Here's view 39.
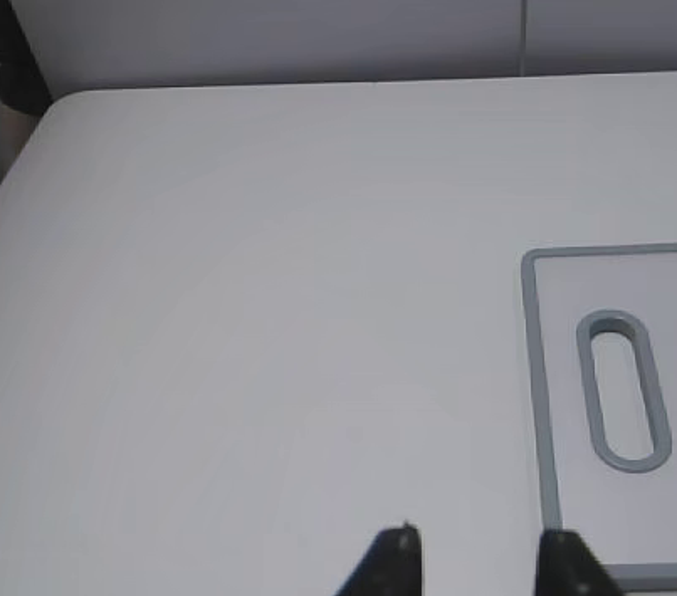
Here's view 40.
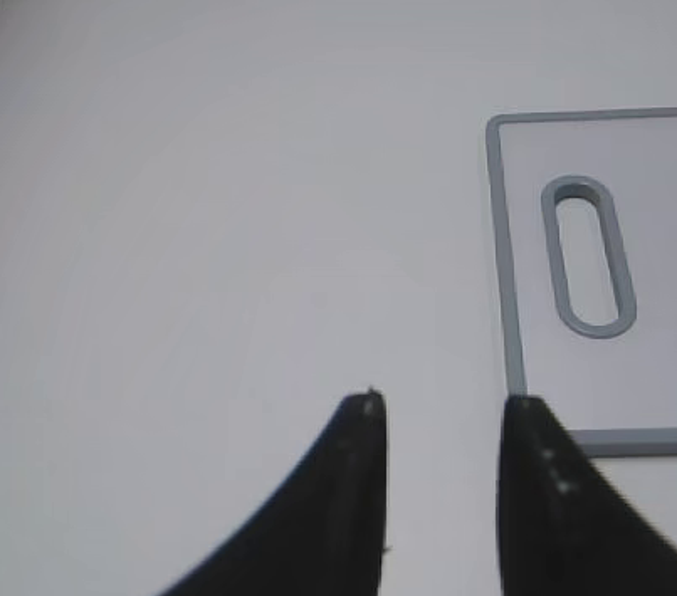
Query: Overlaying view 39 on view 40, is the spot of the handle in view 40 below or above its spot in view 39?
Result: above
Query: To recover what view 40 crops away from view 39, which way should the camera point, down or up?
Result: up
